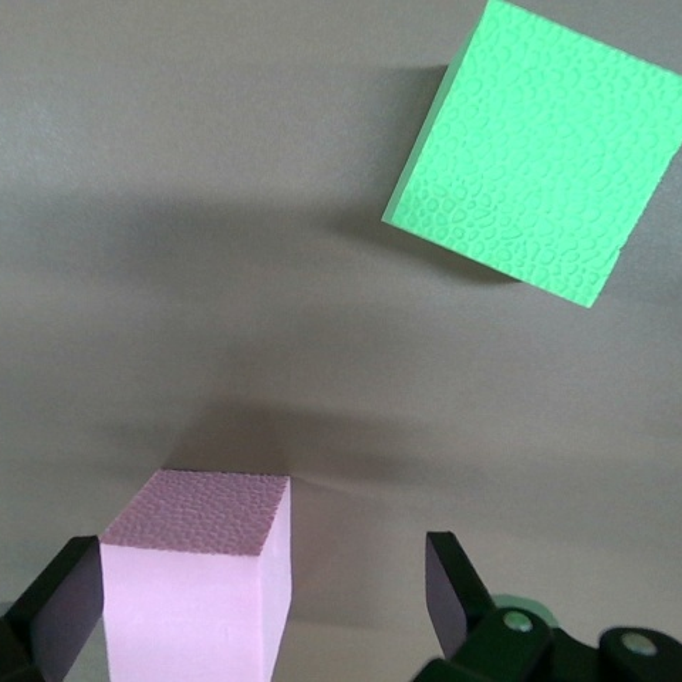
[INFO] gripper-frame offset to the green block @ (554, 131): Right 7.6 cm; up 11.6 cm; back 1.1 cm
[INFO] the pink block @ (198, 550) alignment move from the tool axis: Left 2.4 cm; down 1.3 cm
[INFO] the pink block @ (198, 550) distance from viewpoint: 18.5 cm
